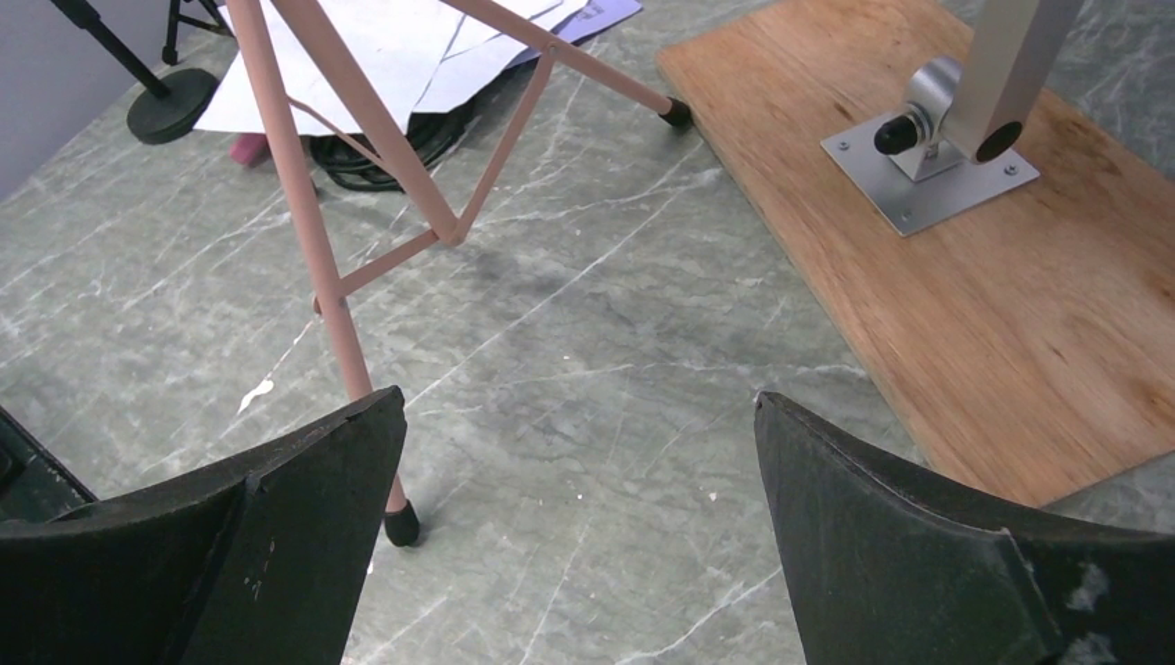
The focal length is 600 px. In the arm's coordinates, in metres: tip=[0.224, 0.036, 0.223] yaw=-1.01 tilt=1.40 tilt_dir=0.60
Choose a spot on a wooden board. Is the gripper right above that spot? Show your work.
Wooden board: at (1001, 312)
Where the gripper would land: (678, 555)
Error right in the picture ≈ 0.199 m
Error up in the picture ≈ 0.125 m
Picture right, in the arm's axes = (cos(yaw), sin(yaw)) = (cos(-1.01), sin(-1.01)) = (0.532, -0.847)
Picture up, in the arm's axes = (-sin(yaw), cos(yaw)) = (0.847, 0.532)
Move = error right × picture right + error up × picture up = 0.199 × (0.532, -0.847) + 0.125 × (0.847, 0.532) = (0.212, -0.102) m
New position = tip + move = (0.224, 0.036) + (0.212, -0.102) = (0.436, -0.066) m
Length of the move = √(0.212² + (-0.102)²) = 0.235 m
Lined up (within 0.02 m)? 0.235 ≥ 0.02, so no
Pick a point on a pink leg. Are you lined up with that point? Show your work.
Pink leg: at (258, 56)
Where the gripper would land: (678, 555)
Error right in the picture ≈ -0.146 m
Error up in the picture ≈ 0.176 m
Picture right, in the arm's axes = (cos(yaw), sin(yaw)) = (cos(-1.01), sin(-1.01)) = (0.532, -0.847)
Picture up, in the arm's axes = (-sin(yaw), cos(yaw)) = (0.847, 0.532)
Move = error right × picture right + error up × picture up = -0.146 × (0.532, -0.847) + 0.176 × (0.847, 0.532) = (0.071, 0.217) m
New position = tip + move = (0.224, 0.036) + (0.071, 0.217) = (0.295, 0.253) m
Length of the move = √(0.071² + 0.217²) = 0.228 m
Lined up (within 0.02 m)? 0.228 ≥ 0.02, so no
